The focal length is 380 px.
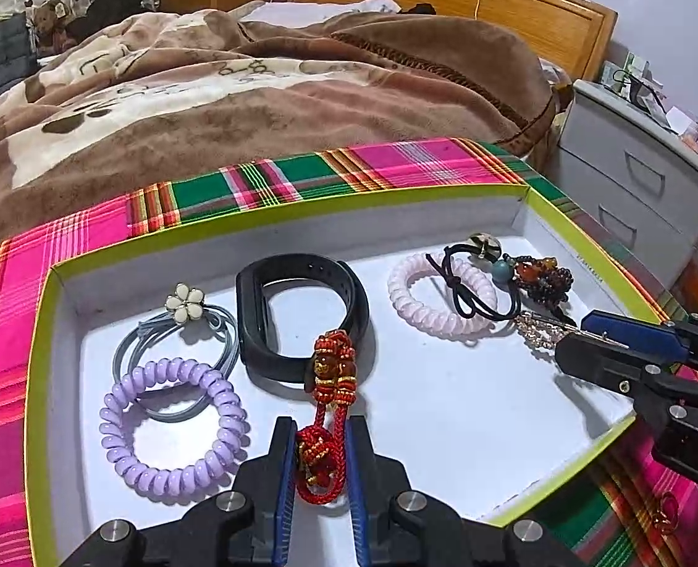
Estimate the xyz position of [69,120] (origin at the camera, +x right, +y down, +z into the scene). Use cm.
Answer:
(-45.2, -29.2, 46.3)

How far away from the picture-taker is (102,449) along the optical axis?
0.111 meters

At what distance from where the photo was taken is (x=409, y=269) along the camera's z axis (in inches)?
7.45

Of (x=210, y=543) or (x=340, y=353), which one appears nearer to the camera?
(x=210, y=543)

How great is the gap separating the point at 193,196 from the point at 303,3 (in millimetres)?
1525

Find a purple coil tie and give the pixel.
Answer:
(173,432)

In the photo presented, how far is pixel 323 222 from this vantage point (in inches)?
7.32

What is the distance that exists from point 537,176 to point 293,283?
0.925ft

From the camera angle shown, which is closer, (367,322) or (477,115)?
(367,322)

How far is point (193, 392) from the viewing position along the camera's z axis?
0.436ft

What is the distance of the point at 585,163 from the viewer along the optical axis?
0.687 m

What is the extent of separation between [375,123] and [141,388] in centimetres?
45.9

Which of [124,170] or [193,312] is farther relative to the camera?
[124,170]

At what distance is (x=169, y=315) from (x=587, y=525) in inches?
7.98

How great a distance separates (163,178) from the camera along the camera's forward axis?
0.367 m

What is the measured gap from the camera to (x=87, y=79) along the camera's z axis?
0.647 metres

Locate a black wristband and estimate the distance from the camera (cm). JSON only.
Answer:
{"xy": [302, 318], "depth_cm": 16.6}

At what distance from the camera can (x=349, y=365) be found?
12.7 centimetres

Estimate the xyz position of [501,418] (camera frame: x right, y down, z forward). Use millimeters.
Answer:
(65, 54, 142)

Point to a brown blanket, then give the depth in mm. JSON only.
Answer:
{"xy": [204, 102], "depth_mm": 515}

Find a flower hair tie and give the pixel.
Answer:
(185, 306)

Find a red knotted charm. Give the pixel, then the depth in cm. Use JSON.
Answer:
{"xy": [327, 386], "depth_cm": 12.4}
